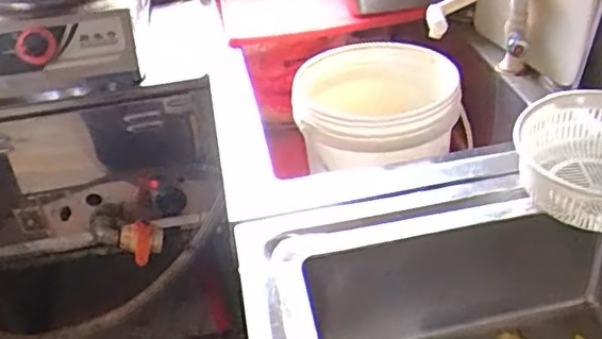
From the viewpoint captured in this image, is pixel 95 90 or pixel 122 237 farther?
pixel 122 237

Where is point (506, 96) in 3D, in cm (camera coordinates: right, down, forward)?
(37.5, -13.4, 121.1)

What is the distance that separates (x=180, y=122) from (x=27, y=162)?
0.296 meters

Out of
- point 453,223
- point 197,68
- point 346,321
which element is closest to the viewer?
point 453,223

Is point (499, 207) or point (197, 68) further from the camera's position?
point (197, 68)

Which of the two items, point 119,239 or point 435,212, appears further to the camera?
point 119,239

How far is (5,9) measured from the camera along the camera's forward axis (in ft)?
3.998

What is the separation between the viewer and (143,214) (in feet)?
4.492

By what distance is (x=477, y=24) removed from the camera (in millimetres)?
1321

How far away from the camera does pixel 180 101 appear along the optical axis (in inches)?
49.48

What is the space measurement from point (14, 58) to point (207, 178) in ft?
1.360

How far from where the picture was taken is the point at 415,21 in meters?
1.417

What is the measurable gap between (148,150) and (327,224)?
57.4 cm

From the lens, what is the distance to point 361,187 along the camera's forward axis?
90.7cm

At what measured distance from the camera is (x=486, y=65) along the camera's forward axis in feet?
3.974

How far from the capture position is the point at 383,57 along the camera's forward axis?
47.40 inches

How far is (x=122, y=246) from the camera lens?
1356 millimetres

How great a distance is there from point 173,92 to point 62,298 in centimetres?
51.4

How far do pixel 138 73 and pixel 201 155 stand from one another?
0.215 m

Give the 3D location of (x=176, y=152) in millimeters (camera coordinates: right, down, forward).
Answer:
(-242, -33, 1309)

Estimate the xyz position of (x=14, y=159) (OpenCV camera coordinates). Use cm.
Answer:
(-52.9, -1.8, 125.9)

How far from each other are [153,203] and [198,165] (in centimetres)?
12.7

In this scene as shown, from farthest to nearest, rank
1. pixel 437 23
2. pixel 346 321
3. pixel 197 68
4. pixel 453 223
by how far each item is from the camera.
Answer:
pixel 197 68 → pixel 437 23 → pixel 346 321 → pixel 453 223
